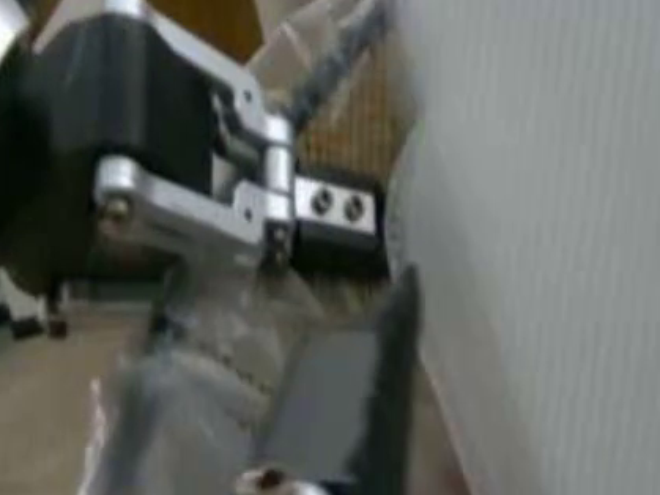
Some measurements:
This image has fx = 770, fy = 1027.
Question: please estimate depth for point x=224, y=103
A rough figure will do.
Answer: Estimated at 20 cm.

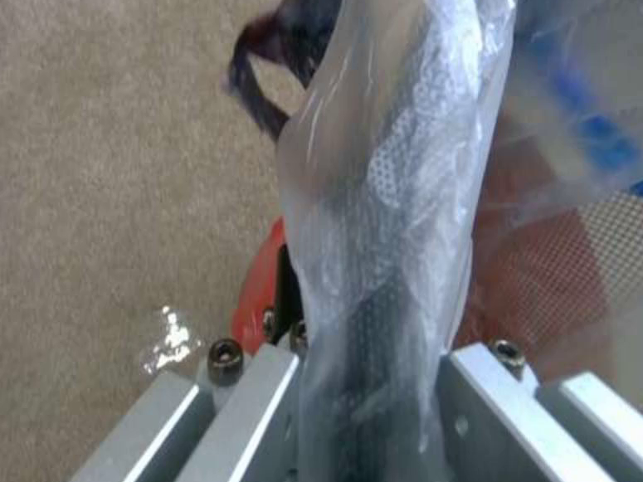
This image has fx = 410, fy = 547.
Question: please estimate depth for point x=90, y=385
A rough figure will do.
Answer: Estimated at 35 cm.

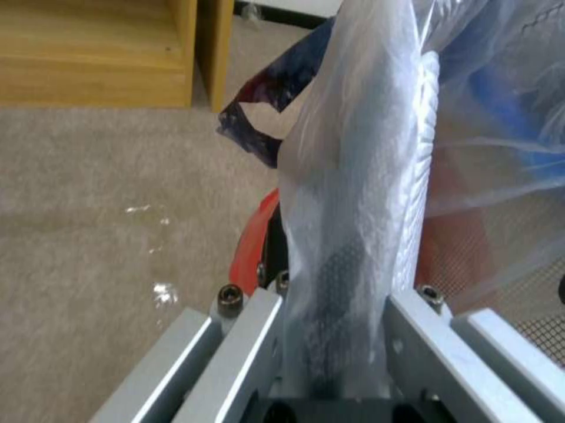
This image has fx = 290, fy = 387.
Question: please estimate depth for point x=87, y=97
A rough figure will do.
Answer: Estimated at 68 cm.

